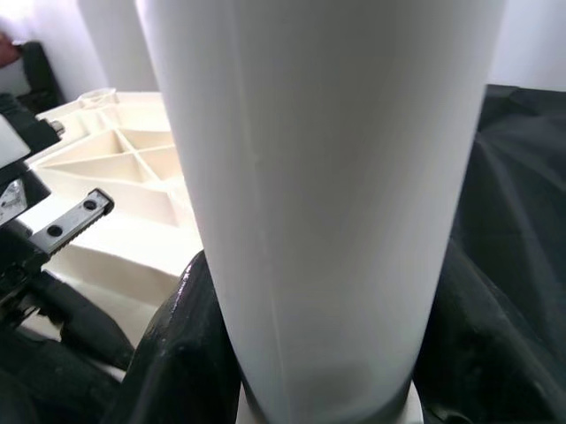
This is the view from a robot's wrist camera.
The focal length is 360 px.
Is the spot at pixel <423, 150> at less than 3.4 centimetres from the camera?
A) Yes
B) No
B
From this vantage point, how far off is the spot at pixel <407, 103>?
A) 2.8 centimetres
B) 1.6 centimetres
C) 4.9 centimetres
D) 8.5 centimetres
C
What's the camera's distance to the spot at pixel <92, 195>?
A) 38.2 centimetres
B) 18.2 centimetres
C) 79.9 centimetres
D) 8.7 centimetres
B
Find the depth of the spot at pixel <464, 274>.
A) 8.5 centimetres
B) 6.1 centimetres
B
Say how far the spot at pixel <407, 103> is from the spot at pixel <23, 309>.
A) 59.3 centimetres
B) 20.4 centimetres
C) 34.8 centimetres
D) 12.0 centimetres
B
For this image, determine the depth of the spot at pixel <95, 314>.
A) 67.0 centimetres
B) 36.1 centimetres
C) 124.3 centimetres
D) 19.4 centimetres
D
